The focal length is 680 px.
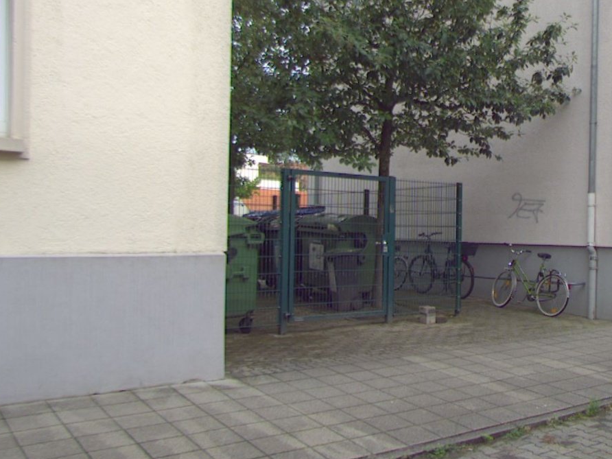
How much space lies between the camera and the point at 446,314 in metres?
9.39

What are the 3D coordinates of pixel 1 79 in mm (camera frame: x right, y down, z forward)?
(-2204, -1070, 5584)

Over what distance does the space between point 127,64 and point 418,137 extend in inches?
250

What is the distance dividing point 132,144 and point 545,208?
24.2 feet

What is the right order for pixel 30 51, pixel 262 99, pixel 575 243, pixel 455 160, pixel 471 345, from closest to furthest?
1. pixel 30 51
2. pixel 471 345
3. pixel 262 99
4. pixel 575 243
5. pixel 455 160

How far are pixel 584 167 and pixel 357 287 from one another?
4.09m

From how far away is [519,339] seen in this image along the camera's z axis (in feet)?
25.9

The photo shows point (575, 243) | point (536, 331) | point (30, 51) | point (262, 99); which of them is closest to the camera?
point (30, 51)

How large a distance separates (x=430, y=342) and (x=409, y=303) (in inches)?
125

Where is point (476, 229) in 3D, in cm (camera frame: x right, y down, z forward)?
(319, 0, 1236)

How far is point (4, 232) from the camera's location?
540cm

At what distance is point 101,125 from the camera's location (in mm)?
5730

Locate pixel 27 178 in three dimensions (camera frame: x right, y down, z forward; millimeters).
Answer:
(-1991, -358, 5482)

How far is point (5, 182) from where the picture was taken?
17.7ft

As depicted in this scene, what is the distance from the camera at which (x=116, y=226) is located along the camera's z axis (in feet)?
18.9

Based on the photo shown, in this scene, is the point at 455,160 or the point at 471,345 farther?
the point at 455,160

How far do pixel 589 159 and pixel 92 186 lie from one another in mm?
7517

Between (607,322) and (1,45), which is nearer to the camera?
(1,45)

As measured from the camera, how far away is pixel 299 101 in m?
9.45

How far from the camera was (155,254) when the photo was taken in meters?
5.85

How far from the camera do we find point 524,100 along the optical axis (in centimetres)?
973

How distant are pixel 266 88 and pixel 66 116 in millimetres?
4042
